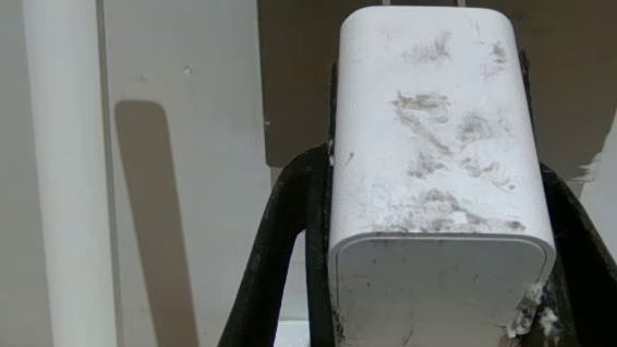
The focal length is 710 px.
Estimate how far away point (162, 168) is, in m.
0.197
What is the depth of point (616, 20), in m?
0.159
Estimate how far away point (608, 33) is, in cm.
16.0
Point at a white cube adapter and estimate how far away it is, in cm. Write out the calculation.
Position in the image: (442, 246)
Edges: (331, 207), (545, 207)
Apparent size = 545 − 331 = 214 px
Actual size ≈ 2.8 cm
Distance = focal length × actual size / apparent size = 710 × 2.8 / 214 = 9.3 cm
